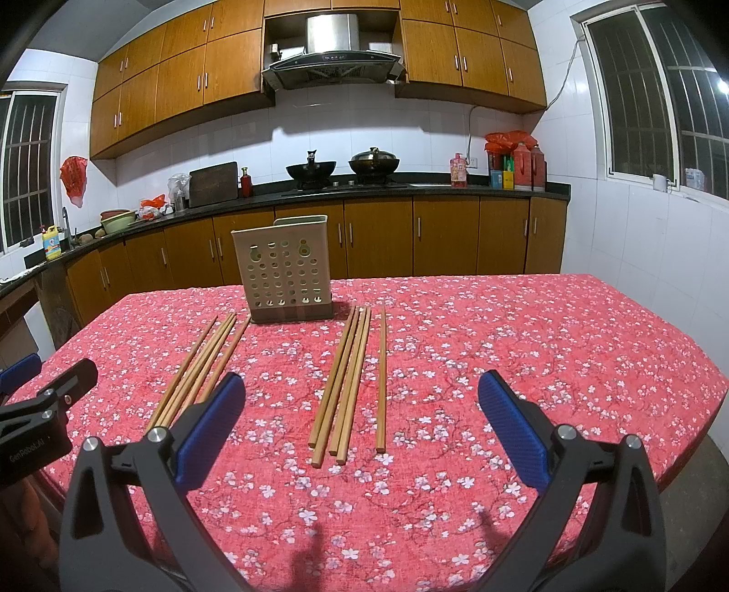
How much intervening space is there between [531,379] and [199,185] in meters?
2.251

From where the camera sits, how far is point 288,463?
0.609ft

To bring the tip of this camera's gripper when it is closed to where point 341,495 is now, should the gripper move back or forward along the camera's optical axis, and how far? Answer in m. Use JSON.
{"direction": "forward", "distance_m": 0.032}

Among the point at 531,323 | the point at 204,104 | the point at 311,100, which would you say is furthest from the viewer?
the point at 311,100

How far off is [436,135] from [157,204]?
2.244 m

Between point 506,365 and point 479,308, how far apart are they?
154mm

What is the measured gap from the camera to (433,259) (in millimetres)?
1595

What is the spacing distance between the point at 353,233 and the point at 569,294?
1.194m

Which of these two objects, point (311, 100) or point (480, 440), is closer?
point (480, 440)

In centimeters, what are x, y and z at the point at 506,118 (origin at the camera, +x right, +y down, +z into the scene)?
(118.8, -148.3, 174.4)

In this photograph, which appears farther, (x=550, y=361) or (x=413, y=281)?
(x=413, y=281)

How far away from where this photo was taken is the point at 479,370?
0.915 ft

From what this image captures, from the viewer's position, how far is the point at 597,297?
0.434 metres

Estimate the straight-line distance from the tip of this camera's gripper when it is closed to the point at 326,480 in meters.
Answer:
0.111

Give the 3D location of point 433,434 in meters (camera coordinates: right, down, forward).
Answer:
(0.058, 0.115, 0.210)

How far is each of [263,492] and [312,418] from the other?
85 millimetres

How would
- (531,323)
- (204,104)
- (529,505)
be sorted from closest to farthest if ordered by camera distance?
(529,505)
(531,323)
(204,104)

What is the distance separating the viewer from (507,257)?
161.8 centimetres

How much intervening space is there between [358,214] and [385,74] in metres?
1.084

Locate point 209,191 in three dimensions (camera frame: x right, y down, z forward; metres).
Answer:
(-1.146, -0.787, 1.761)

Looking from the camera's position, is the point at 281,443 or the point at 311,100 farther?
the point at 311,100

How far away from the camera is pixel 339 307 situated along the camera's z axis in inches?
17.43

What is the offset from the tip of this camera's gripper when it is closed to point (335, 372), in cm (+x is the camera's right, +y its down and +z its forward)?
(-3.1, 4.2, 15.7)

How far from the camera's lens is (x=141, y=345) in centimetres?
33.5

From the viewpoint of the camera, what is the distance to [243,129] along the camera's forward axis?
5.470ft

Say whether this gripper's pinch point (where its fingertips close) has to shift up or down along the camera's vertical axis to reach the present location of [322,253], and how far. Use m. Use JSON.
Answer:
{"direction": "up", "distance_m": 0.095}

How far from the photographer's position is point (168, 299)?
1.639 ft
